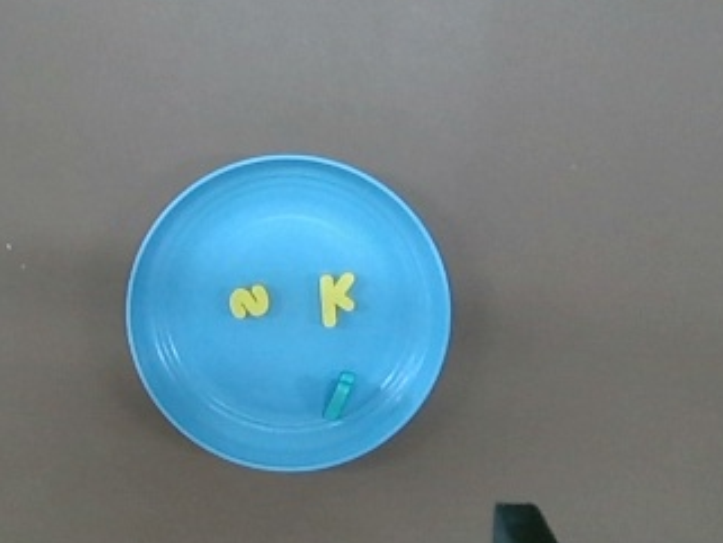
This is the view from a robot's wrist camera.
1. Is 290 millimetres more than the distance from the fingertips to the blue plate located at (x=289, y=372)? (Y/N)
N
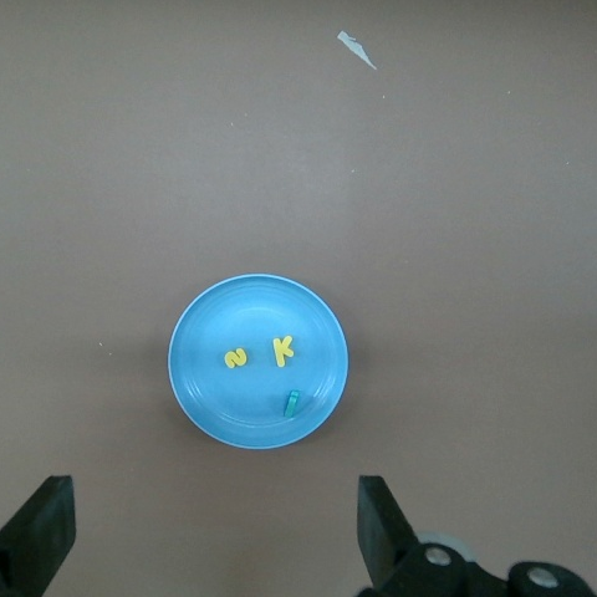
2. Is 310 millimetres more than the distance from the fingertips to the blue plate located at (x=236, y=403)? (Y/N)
N
